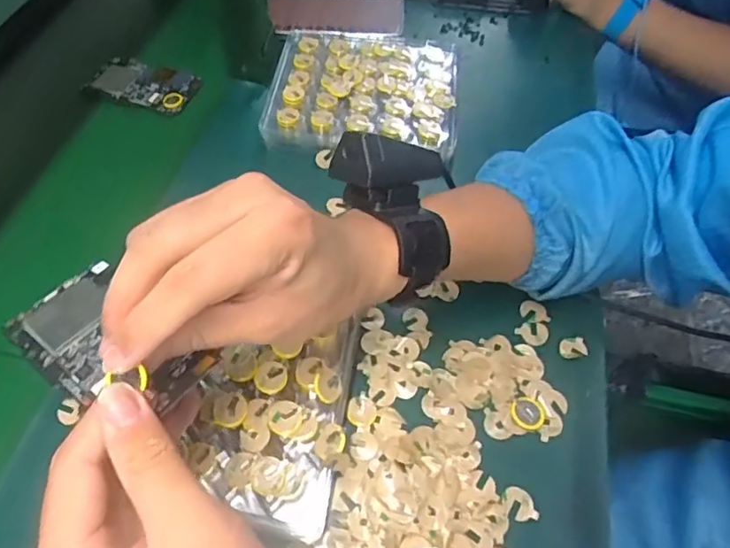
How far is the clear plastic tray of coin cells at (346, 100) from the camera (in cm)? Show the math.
Opposite edges: (270, 87), (457, 106)
True size ≈ 17.6 cm
Size in pixels = √((457 - 270)² + (106 - 87)²) = 188 px
Focal length ≈ 560 px
Depth = focal length · true size / size in pixels = 560 · 17.6 / 188 = 52.4 cm
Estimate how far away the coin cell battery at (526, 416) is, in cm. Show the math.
Opposite edges: (509, 414), (547, 414)
True size ≈ 2.4 cm
Size in pixels = 547 - 509 = 38 px
Depth = focal length · true size / size in pixels = 560 · 2.4 / 38 = 35.4 cm
